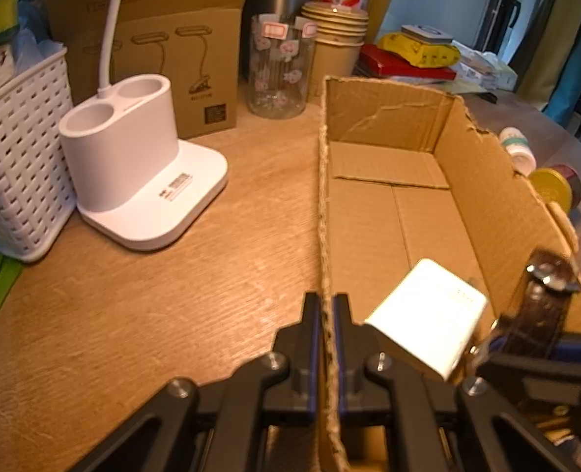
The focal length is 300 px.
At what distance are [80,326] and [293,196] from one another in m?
0.172

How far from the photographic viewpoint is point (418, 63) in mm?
371

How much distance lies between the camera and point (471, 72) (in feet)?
1.537

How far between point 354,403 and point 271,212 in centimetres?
15.7

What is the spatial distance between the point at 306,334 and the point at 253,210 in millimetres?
126

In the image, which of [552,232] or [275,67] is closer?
[552,232]

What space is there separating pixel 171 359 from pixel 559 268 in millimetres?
179

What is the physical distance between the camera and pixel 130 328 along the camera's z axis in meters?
0.143

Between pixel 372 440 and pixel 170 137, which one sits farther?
pixel 170 137

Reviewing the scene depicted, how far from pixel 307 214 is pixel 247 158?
0.080 m

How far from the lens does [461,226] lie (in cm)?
20.7

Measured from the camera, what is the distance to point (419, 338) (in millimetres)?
117

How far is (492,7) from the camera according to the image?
0.692m

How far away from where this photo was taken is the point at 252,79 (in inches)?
10.84

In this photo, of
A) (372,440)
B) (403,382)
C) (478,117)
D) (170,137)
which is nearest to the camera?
(403,382)

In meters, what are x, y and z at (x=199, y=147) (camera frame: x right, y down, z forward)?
(-0.076, -0.072, 0.233)

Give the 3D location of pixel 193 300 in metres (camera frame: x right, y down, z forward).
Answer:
(-0.055, 0.036, 0.160)

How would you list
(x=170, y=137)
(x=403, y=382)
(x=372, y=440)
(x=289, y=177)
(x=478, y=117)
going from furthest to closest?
(x=478, y=117) → (x=289, y=177) → (x=170, y=137) → (x=372, y=440) → (x=403, y=382)

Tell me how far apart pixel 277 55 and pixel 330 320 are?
24.4 centimetres

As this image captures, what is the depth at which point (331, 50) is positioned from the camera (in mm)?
273

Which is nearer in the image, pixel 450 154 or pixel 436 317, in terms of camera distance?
pixel 436 317

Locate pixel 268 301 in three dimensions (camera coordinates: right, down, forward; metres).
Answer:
(-0.012, 0.036, 0.164)

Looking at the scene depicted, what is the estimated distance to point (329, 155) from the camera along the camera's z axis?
0.254 m
